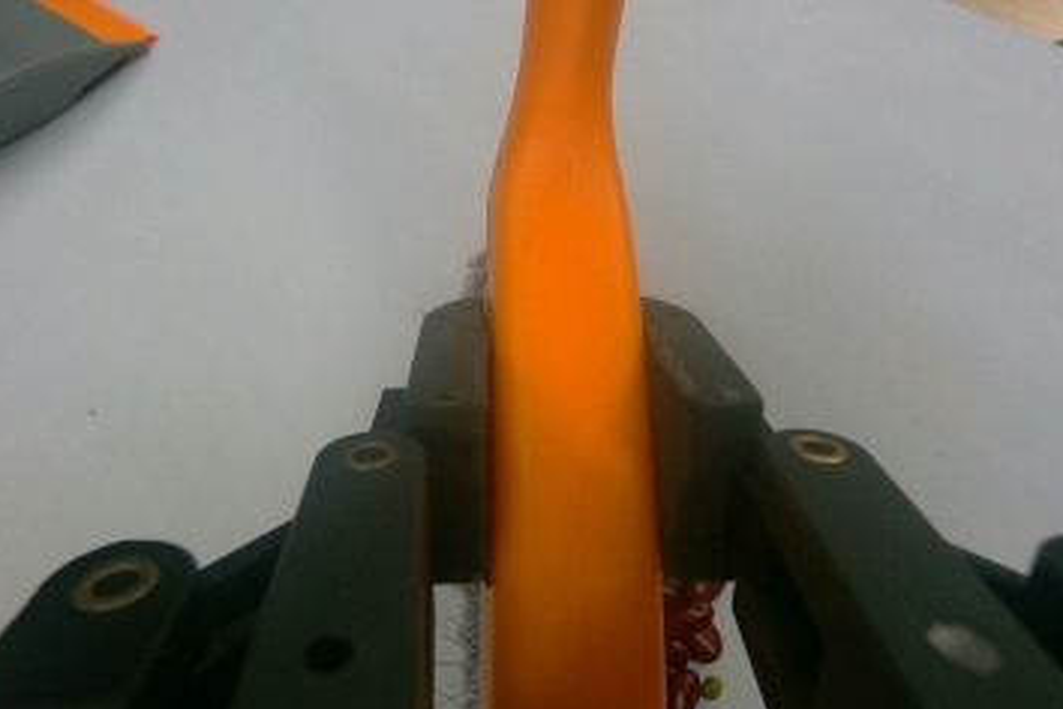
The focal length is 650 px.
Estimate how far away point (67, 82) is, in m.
0.229
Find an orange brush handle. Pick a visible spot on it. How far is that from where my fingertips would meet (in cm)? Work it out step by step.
Where the fingertips would meet: pixel (557, 410), depth ≈ 11.2 cm
Orange brush handle: pixel (572, 656), depth ≈ 7.6 cm
Ahead = object depth − fingertip depth = 7.6 − 11.2 = -3.6 cm
Right of the fingertips ≈ -0.1 cm
Down from the fingertips ≈ 2.6 cm
Straight-line distance = √(ahead² + right² + down²) = √((-3.6)² + (-0.1)² + 2.6²) = 4.4 cm
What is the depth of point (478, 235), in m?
0.204
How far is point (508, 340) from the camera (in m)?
0.081
